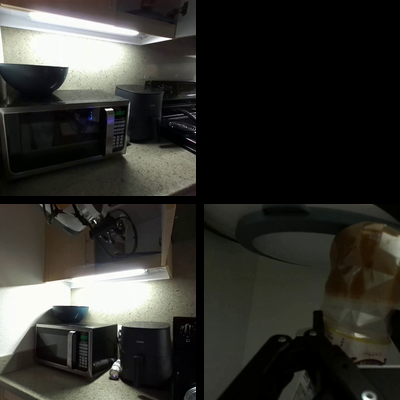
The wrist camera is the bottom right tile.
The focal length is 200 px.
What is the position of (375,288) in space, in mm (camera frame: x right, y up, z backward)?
(55, 10, -145)

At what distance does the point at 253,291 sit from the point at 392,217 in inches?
14.78

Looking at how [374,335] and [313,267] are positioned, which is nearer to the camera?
[374,335]

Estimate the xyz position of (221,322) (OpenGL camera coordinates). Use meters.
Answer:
(-0.152, -0.038, -0.396)

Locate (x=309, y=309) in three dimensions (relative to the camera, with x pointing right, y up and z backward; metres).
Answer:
(0.018, -0.018, -0.453)

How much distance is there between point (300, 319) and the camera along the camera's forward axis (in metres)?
0.459

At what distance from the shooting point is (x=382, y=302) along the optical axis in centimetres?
14.6

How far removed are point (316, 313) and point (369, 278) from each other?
0.048m

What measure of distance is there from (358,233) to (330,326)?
0.074 meters

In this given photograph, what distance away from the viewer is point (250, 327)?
0.490 metres

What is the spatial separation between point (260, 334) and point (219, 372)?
4.47 inches

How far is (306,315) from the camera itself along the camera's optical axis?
45.5 cm

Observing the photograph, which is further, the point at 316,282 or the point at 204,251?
the point at 316,282

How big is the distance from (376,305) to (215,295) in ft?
0.992

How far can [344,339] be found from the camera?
0.142m

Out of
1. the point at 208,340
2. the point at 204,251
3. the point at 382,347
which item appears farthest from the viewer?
the point at 208,340

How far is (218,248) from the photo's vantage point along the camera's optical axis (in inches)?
13.52

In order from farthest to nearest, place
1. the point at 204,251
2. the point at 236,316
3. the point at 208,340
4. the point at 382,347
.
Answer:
the point at 236,316
the point at 208,340
the point at 204,251
the point at 382,347

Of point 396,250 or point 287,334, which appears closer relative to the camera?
point 396,250

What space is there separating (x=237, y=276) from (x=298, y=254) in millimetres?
164

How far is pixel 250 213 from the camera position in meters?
0.197

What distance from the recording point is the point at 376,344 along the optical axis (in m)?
0.140

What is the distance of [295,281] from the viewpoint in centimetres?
45.7
